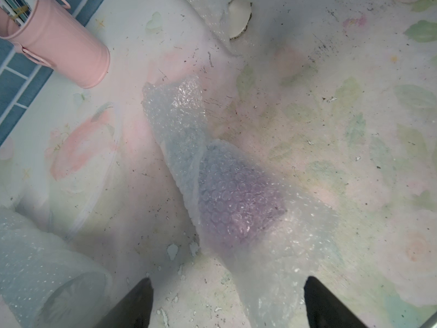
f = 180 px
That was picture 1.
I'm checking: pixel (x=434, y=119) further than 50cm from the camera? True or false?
False

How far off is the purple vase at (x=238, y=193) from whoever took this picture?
~16.7cm

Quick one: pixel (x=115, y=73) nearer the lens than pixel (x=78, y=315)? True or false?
False

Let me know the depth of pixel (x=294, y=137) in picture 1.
~24.2cm

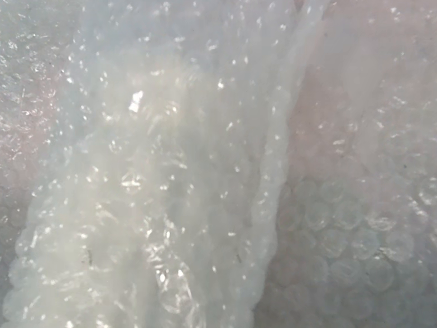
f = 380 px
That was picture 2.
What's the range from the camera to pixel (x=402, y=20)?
~17.7cm

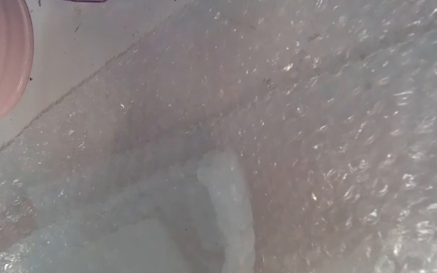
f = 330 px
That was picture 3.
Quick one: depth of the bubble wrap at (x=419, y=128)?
~12.6cm

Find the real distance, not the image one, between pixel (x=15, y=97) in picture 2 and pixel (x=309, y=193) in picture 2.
~17.4cm

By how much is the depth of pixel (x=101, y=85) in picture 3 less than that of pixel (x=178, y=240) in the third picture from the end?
7.2cm

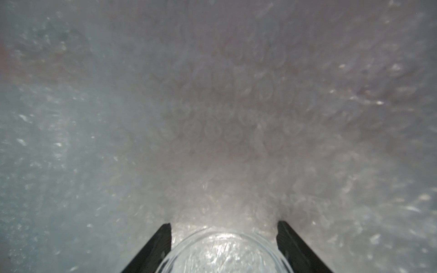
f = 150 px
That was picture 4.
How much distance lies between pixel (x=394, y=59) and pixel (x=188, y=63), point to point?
~10.3cm

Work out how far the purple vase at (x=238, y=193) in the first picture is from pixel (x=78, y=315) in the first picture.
~29.8cm

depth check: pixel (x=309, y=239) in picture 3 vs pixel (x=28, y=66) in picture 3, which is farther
Pixel (x=28, y=66) in picture 3

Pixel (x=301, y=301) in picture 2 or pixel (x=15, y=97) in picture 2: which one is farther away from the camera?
Pixel (x=15, y=97) in picture 2

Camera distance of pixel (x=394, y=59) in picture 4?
~7.3cm

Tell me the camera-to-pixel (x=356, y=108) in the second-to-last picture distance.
~13.4cm

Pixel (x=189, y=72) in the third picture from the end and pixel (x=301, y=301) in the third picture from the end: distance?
~8.8cm

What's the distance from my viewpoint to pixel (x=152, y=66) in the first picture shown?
~34.0cm

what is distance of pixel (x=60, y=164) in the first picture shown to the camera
~37.0cm

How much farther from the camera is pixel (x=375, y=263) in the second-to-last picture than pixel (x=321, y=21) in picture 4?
5.5cm

